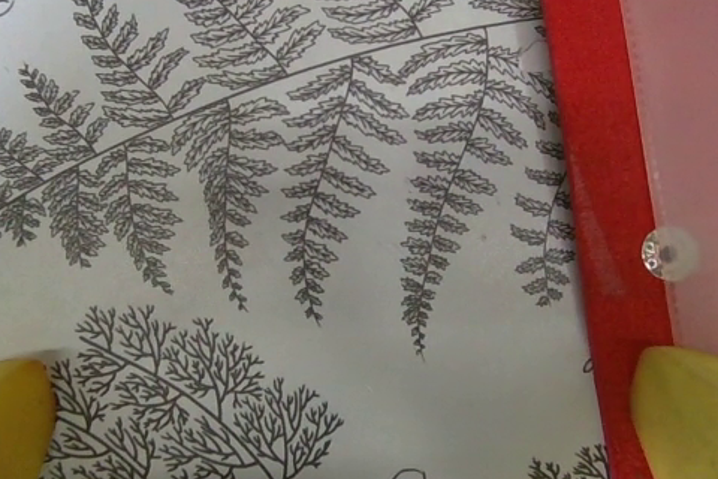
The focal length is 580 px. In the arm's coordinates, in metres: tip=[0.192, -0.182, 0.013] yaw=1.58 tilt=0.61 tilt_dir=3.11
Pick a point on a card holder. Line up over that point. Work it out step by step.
Card holder: pixel (711, 23)
Spot straight below the gripper: (340, 380)
Offset right in the image ≈ 0.064 m
Offset up in the image ≈ 0.058 m
Image right, in the arm's axes = (cos(yaw), sin(yaw)) = (cos(1.58), sin(1.58)) = (-0.009, 1.000)
Image up, in the arm's axes = (-sin(yaw), cos(yaw)) = (-1.000, -0.009)
Move = offset right × image right + offset up × image up = 0.064 × (-0.009, 1.000) + 0.058 × (-1.000, -0.009) = (-0.059, 0.063) m
Target = tip + move = (0.192, -0.182) + (-0.059, 0.063) = (0.133, -0.119) m
Distance to move = √((-0.059)² + 0.063²) = 0.086 m
Lined up before moving (within 0.02 m)? 0.086 ≥ 0.02, so no
